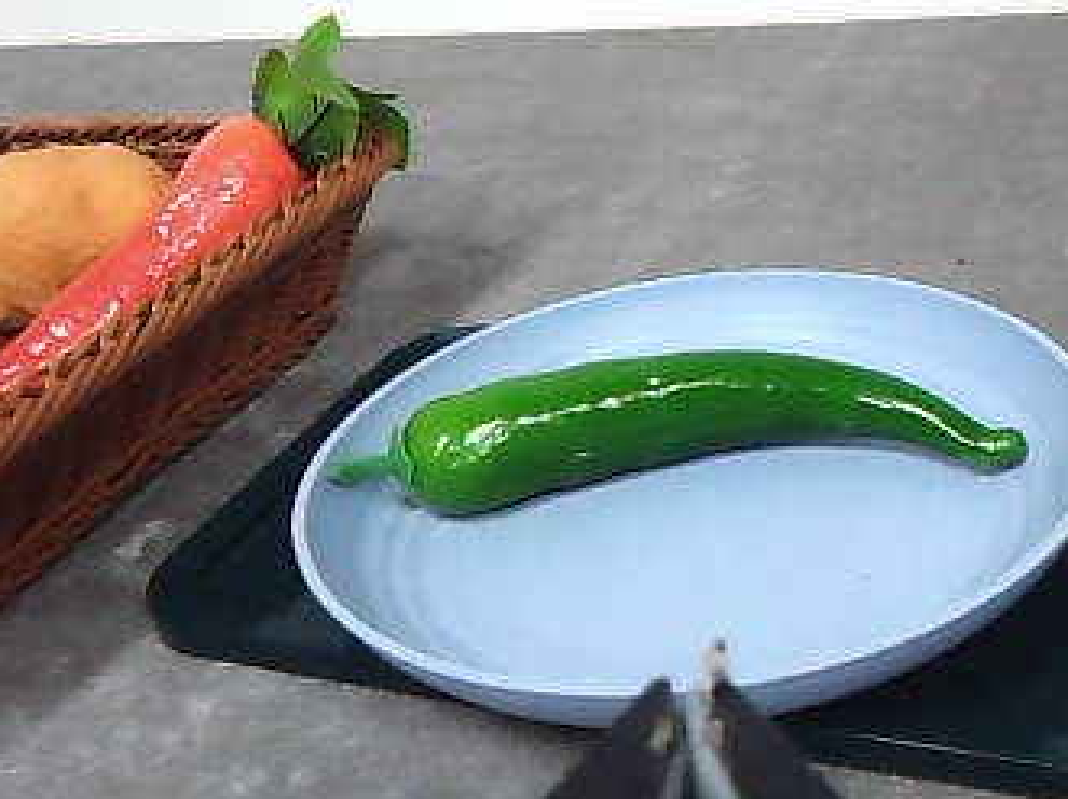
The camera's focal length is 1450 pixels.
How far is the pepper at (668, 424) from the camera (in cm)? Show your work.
Physical size ≈ 14.3 cm
Endpoints: (391, 447), (945, 402)
Size in the image = √((945 − 391)² + (447 − 402)²) = 556 px
Distance from the camera = focal length × physical size / size in the image = 1450 × 14.3 / 556 = 37.3 cm
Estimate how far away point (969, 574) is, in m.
0.33
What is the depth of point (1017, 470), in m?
0.36
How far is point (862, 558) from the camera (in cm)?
34.6
